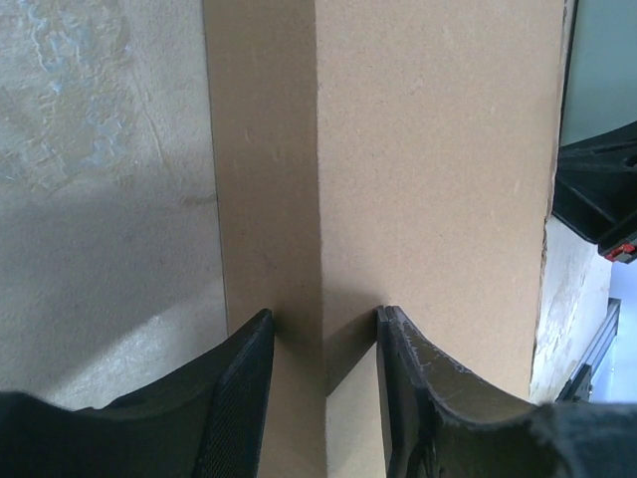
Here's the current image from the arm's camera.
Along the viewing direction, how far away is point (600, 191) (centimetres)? 25.3 centimetres.
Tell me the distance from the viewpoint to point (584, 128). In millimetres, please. 386 millimetres.
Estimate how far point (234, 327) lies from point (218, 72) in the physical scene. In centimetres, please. 9.4 centimetres.
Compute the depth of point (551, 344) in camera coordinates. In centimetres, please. 50.2 centimetres.
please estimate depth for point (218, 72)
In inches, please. 5.8 inches.
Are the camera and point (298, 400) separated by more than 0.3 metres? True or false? False.
